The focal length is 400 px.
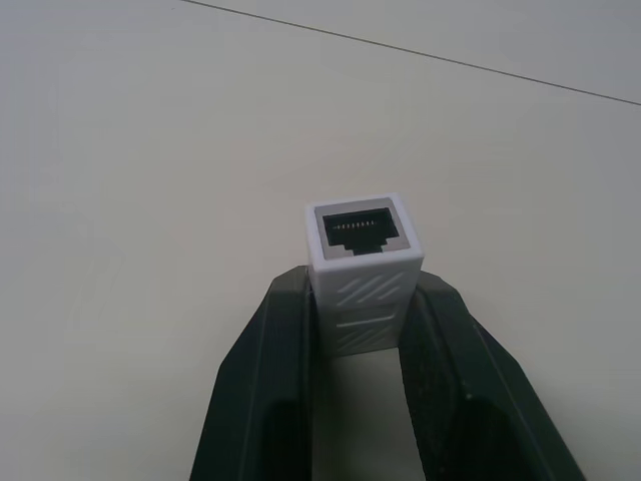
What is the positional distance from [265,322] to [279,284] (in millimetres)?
12

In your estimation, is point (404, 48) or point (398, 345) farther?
point (404, 48)

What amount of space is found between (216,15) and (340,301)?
0.634 ft

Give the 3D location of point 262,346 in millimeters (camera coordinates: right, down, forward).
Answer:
(-9, 17, 65)

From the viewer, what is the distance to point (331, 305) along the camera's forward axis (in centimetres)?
7.7

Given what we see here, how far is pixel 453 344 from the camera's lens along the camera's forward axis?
2.53 inches

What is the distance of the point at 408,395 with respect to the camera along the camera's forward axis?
8.1 cm

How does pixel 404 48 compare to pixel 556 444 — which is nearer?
pixel 556 444

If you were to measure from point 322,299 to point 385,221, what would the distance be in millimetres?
19

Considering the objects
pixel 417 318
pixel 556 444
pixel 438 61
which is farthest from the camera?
pixel 438 61

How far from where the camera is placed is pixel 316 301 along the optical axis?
0.253ft

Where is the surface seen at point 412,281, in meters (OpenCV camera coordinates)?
(0.017, 0.007, 0.075)

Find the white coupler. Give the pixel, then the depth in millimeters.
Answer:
[364,269], 71 millimeters

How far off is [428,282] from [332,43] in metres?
0.149

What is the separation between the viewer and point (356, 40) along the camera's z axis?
0.191 metres

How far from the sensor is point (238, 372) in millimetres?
62

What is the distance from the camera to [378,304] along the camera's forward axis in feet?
0.257

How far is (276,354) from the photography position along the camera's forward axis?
0.063m
